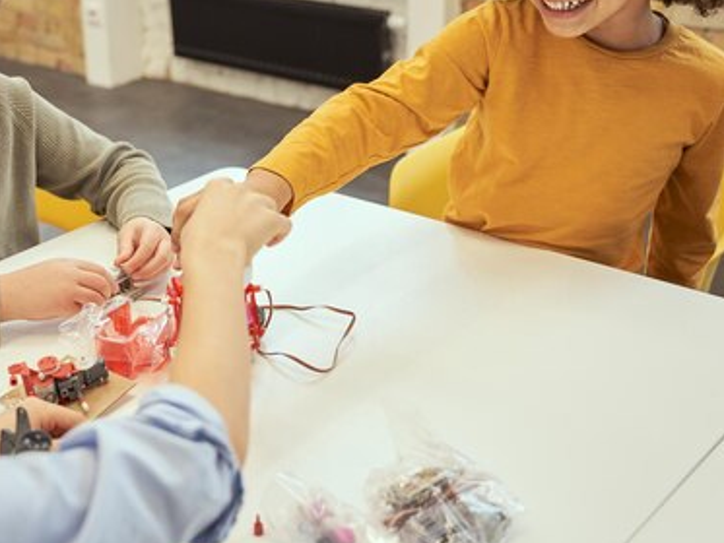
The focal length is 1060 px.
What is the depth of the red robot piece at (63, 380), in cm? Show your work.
Edge pixels: (8, 372), (107, 382)
Real size ≈ 11.3 cm
Size in pixels = √((107 − 8)² + (382 − 372)²) = 100 px
Depth = focal length × real size ÷ size in pixels = 1060 × 11.3 ÷ 100 = 119.8 cm
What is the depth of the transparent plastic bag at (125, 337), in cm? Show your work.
Edge pixels: (60, 332), (175, 332)
Real size ≈ 13.9 cm
Size in pixels = 175 − 60 = 115 px
Depth = focal length × real size ÷ size in pixels = 1060 × 13.9 ÷ 115 = 128.1 cm
